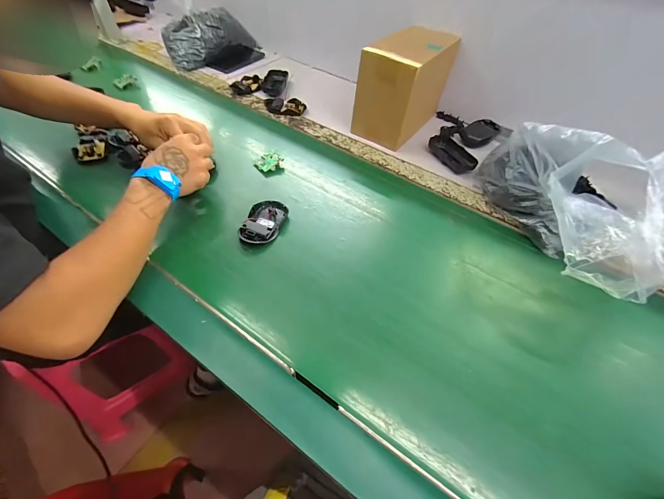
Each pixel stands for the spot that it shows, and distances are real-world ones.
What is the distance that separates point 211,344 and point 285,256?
0.162 metres

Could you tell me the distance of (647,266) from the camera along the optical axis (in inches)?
13.86

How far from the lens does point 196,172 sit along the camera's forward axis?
473 mm

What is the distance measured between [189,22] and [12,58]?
0.462 metres

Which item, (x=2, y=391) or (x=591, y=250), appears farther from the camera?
(x=2, y=391)

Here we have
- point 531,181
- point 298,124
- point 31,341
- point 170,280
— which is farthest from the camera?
point 298,124

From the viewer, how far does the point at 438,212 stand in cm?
54.0

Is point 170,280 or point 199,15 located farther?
point 199,15

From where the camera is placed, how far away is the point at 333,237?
49.8 cm

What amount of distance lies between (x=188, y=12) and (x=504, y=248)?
3.190 ft

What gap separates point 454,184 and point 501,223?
11.5 centimetres

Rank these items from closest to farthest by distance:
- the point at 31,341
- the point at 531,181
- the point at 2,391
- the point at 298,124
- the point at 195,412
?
the point at 31,341, the point at 531,181, the point at 298,124, the point at 2,391, the point at 195,412

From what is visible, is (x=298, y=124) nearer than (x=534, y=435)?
No

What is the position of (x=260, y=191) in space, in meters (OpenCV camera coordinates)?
(-0.132, -0.107, 0.563)

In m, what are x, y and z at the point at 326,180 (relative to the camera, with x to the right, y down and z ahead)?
(-0.011, -0.129, 0.575)

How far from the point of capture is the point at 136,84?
0.786 metres

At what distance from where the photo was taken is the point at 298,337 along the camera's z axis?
0.406 meters

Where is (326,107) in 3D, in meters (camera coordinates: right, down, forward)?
(-0.013, -0.352, 0.756)

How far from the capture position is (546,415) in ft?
1.162

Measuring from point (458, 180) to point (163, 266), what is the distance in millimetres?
547

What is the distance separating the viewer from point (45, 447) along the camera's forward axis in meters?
0.863

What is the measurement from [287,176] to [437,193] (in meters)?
0.287

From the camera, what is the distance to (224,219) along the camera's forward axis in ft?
1.663
